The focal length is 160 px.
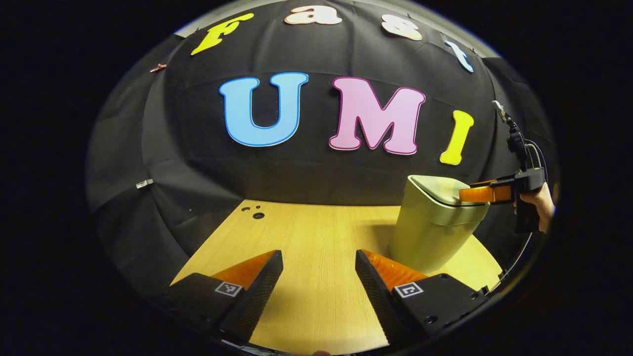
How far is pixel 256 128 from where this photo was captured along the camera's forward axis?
19.26 inches

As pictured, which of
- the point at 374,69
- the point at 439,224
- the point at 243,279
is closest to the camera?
the point at 243,279

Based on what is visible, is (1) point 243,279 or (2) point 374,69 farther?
(2) point 374,69

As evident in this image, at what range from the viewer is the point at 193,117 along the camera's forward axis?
0.440m

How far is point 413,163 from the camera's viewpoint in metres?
0.562

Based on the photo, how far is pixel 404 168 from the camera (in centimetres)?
59.0

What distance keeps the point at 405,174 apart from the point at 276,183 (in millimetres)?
547

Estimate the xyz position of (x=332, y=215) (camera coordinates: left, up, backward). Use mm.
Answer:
(-57, -164, -659)

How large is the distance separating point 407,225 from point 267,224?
49.8 centimetres

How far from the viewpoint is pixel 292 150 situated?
21.91 inches

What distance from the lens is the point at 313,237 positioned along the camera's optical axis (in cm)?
53.0

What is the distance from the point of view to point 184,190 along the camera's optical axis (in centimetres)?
55.7

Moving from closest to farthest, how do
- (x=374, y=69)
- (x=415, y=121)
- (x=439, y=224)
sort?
(x=439, y=224) → (x=374, y=69) → (x=415, y=121)

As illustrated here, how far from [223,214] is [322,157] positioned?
591mm

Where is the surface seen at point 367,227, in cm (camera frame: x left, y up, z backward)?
(-19.1, -20.4, -57.9)

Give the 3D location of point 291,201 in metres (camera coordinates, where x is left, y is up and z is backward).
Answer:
(0.127, -0.105, -0.717)

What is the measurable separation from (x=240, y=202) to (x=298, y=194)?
0.324m

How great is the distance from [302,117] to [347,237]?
49.6 centimetres

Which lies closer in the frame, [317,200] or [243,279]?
[243,279]

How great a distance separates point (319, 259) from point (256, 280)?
395mm

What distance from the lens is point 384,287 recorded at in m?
0.075

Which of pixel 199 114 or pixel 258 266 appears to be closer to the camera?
pixel 258 266

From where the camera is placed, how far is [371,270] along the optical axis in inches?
3.96
